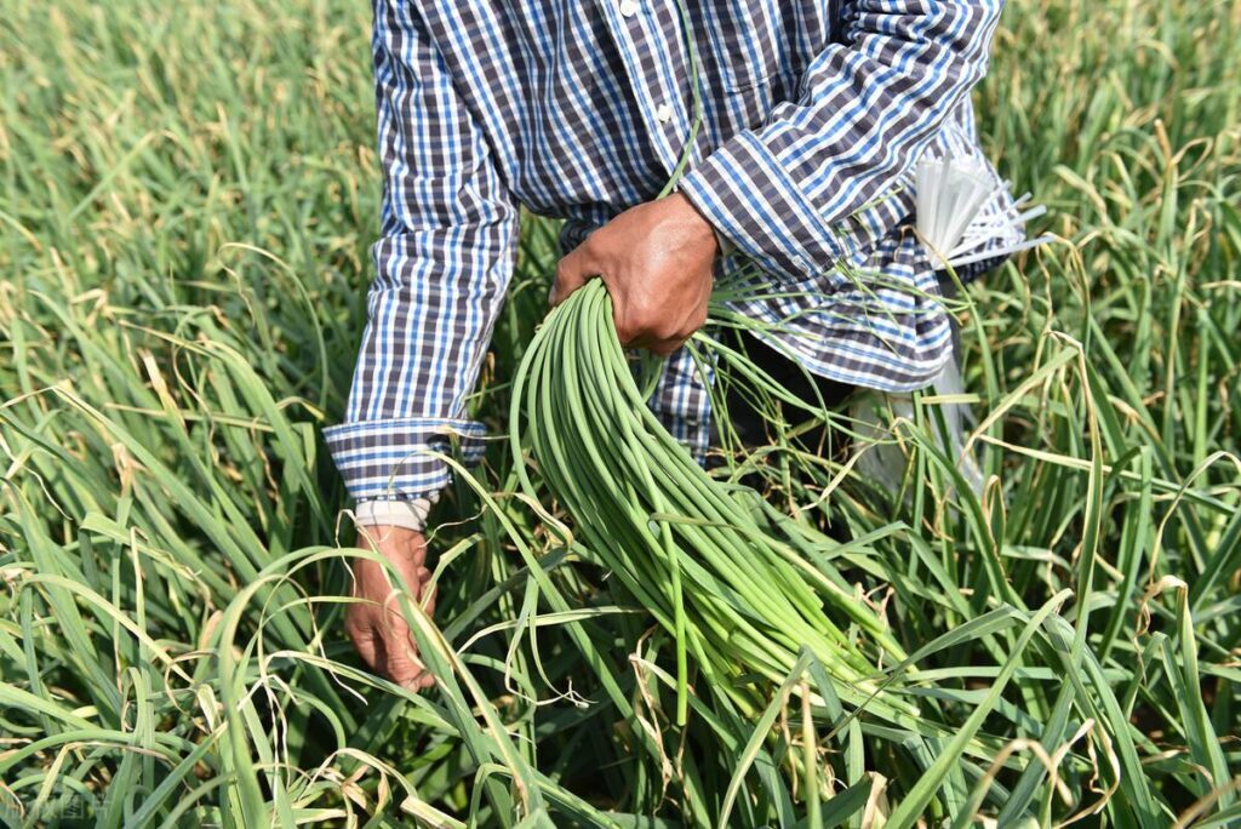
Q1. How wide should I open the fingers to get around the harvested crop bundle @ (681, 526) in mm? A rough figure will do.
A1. Best guess: 105 millimeters.

